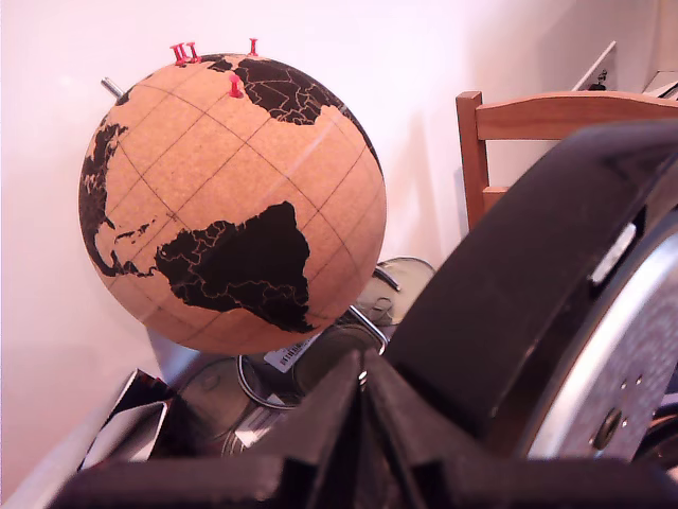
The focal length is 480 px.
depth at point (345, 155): 341 mm
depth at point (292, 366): 511 mm
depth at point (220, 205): 301 mm
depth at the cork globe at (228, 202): 302 mm
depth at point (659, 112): 565 mm
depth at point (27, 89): 395 mm
